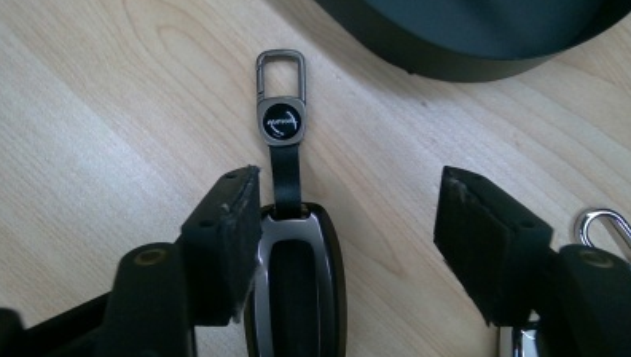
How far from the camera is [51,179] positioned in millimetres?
148

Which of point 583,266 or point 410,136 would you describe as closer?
point 583,266

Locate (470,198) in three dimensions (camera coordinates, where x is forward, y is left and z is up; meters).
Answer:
(0.083, -0.038, -0.005)

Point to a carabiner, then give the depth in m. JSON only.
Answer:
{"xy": [612, 228], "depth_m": 0.157}

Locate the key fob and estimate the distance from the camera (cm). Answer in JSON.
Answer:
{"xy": [295, 300], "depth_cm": 13.1}

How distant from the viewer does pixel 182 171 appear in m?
0.15

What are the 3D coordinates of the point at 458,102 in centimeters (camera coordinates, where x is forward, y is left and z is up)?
(15.6, -6.5, 3.4)

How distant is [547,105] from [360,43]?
91mm

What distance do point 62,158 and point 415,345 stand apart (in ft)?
0.56

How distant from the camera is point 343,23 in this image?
15.0cm

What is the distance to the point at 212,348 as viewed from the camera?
0.482 ft

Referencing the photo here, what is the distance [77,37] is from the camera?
15.1cm

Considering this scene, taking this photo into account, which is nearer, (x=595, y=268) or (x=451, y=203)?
(x=595, y=268)

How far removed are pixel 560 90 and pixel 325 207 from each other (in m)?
0.12

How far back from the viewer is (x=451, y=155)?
155 mm

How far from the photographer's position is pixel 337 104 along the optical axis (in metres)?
0.15

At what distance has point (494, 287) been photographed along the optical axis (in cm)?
7.3

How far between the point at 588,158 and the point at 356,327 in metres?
0.13

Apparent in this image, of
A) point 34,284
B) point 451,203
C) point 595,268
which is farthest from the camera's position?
point 34,284
